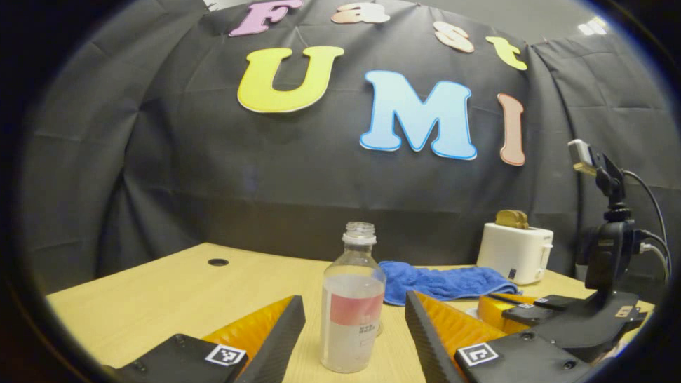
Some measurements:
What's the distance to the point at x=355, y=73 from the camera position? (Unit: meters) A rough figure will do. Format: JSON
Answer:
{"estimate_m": 0.65}
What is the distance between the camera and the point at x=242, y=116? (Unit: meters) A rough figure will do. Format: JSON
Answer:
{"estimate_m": 0.65}
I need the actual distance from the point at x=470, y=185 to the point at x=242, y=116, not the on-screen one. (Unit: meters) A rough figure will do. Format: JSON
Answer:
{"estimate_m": 0.78}
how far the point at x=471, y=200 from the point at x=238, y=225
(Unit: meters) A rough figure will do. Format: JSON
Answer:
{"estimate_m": 0.74}
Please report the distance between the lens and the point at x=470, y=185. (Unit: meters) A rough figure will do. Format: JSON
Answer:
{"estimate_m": 0.63}
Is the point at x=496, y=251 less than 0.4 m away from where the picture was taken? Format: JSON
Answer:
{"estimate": false}
